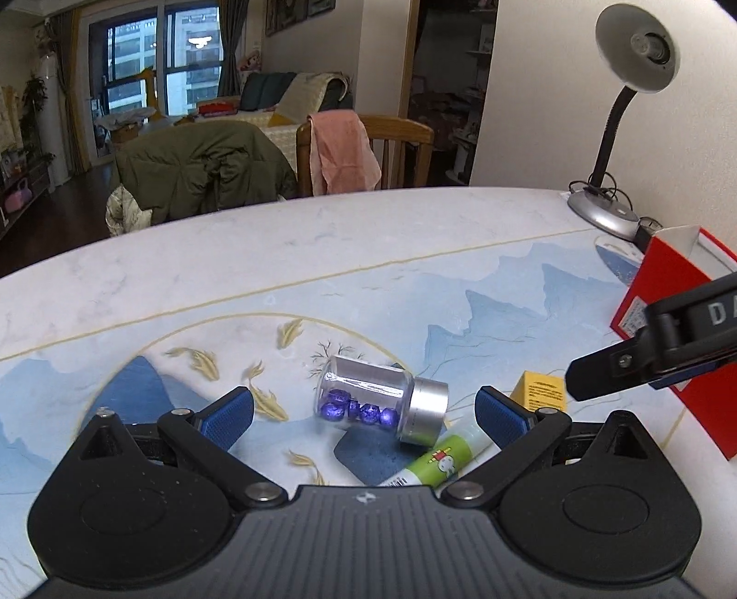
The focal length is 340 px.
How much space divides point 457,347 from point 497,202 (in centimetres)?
35.6

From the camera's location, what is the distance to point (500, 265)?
35.7 cm

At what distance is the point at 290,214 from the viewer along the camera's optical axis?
410 mm

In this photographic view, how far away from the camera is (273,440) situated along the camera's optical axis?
184 millimetres

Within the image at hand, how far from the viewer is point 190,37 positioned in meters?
2.866

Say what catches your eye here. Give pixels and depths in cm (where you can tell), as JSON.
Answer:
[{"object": "green-and-white tube", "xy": [438, 461], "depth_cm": 16.3}, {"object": "clear jar", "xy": [369, 396]}, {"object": "painted table", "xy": [323, 240], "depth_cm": 36.5}]

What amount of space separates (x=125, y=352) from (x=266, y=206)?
0.889 ft

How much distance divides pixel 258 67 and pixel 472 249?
173.54 inches

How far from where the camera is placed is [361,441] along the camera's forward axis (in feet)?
0.624

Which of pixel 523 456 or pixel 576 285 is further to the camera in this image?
pixel 576 285

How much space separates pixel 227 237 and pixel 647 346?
0.378 metres

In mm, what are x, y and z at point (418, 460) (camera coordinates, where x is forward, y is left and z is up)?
(166, -28, -80)

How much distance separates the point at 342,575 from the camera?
40mm

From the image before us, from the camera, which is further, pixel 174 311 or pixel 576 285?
pixel 576 285

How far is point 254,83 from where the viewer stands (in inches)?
119.25

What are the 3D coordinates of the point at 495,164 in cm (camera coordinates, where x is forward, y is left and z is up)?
(102.4, -43.6, 47.6)

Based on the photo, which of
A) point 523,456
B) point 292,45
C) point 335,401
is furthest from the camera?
point 292,45

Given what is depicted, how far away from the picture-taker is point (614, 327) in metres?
0.282
